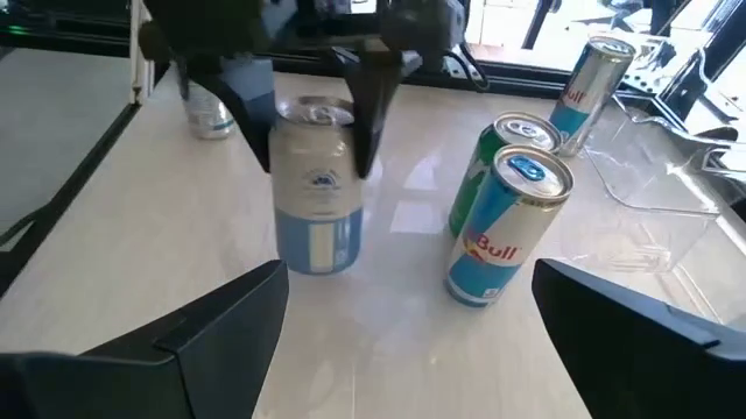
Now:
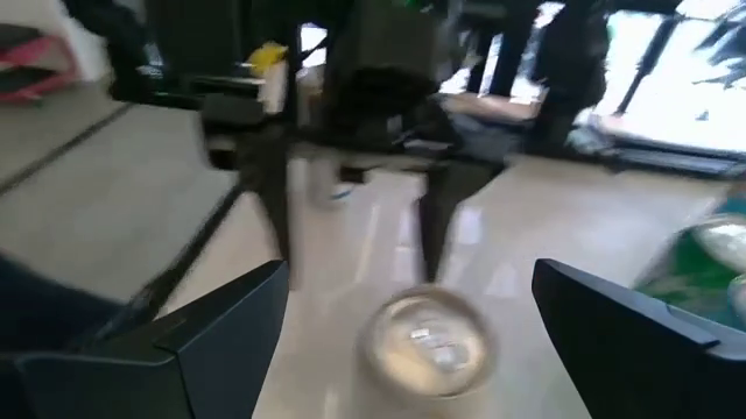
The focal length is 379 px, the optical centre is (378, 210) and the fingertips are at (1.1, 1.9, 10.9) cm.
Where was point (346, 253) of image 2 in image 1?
[236, 183]
